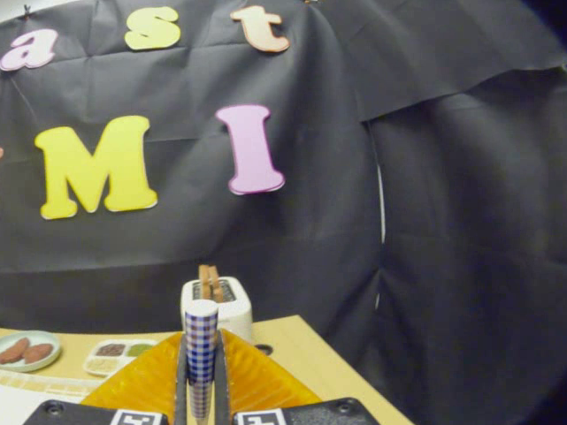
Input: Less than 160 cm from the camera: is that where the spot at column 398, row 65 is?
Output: Yes.
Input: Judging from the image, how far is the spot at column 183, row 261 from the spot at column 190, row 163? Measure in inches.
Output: Around 12.4 in.
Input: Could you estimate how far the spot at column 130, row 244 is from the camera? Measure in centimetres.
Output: Around 67.4 cm.
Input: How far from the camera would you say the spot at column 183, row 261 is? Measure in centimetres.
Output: Around 72.7 cm.
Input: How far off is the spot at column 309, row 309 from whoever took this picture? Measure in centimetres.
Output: Around 85.8 cm.
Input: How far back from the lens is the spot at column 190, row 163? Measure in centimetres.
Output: Around 74.6 cm.
